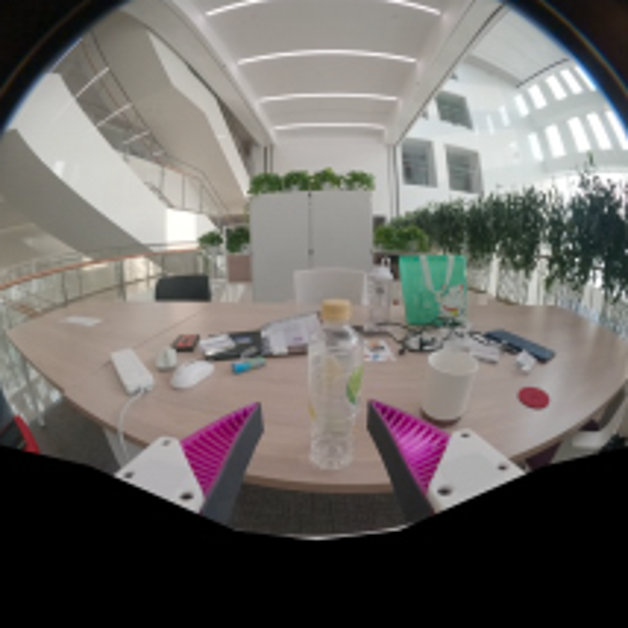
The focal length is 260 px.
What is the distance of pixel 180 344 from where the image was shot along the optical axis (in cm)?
69.9

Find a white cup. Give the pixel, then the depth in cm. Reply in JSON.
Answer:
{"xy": [450, 382], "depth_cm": 33.8}

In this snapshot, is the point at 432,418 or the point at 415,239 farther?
the point at 415,239

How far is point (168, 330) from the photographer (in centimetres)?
87.6

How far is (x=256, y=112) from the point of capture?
554.8 centimetres

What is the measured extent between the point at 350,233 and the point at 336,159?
650.7cm

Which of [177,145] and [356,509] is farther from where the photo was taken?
[177,145]

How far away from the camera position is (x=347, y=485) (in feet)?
0.891

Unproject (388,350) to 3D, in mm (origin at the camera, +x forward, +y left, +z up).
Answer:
(695, -209, -103)

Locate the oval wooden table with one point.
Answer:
(77, 338)

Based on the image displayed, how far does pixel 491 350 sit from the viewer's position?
0.592m

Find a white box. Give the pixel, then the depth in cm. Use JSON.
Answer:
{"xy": [130, 371], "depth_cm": 48.4}

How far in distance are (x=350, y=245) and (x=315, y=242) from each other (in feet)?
1.476

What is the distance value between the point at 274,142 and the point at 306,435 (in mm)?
9623

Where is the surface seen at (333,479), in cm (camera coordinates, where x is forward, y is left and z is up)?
(28.2, -2.4, -21.5)

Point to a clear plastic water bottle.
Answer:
(338, 385)

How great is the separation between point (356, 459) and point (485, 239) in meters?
3.849

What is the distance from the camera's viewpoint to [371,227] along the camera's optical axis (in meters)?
3.079

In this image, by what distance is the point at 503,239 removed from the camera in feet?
8.483

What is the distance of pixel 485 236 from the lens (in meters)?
2.987

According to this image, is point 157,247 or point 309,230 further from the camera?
point 157,247
